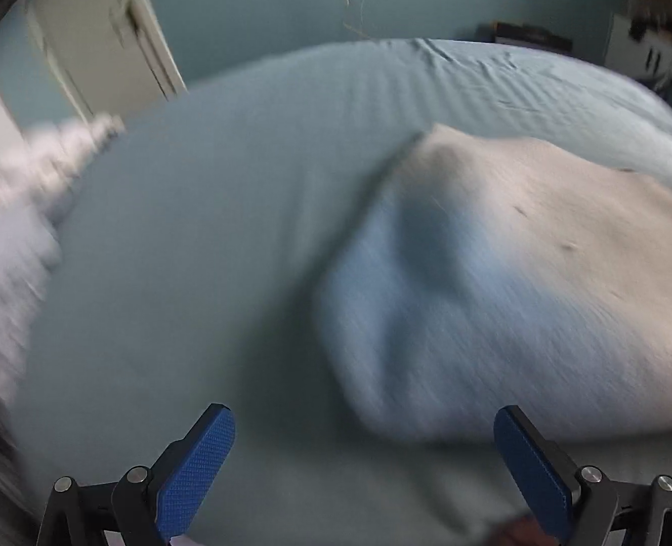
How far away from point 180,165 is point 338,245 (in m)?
0.320

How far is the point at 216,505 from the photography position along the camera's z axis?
17.3 centimetres

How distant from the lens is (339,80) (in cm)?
48.6

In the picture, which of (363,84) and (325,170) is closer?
(325,170)

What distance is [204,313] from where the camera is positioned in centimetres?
26.6

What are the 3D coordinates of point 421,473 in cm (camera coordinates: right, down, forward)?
(5.4, 12.9, 16.6)

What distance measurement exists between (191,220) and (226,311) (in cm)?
14.6

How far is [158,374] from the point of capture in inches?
9.47

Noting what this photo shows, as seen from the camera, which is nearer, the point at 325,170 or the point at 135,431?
the point at 135,431

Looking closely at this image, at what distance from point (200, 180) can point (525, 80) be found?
0.611 m

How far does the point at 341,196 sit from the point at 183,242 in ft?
0.596

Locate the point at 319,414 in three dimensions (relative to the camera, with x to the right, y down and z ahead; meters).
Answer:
(-0.013, 0.098, 0.201)

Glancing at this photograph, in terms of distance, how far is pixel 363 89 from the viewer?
451mm

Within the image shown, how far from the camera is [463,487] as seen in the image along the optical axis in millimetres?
155

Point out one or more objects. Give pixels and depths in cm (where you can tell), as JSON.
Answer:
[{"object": "sweater", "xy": [562, 288]}, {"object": "bedsheet", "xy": [198, 248], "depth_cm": 31.3}]

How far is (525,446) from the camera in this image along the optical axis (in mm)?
70

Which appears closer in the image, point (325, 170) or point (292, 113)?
point (325, 170)

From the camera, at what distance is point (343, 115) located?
0.408 metres
